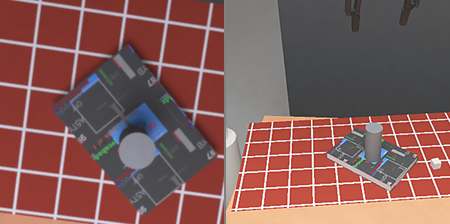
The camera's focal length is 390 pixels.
From where this photo was taken, how far away is the cylinder at (136,147)?
~40.3 centimeters
I need the actual distance from the book at (145,107) to the cylinder at (136,147), not the on-screen one.
~9.6 centimeters
Quick one: depth of the book at (145,107)?
~48.7 centimeters
In the actual world, the surface at (223,193) is how far from the surface at (205,213)?
~3.6 centimeters
What distance separates the surface at (195,112) from the surface at (107,158)?
~12.8 centimeters
please estimate depth for the surface at (223,193)
~50.9 centimeters
Tell me the distance from the viewpoint to the surface at (107,158).
~49.1 centimeters
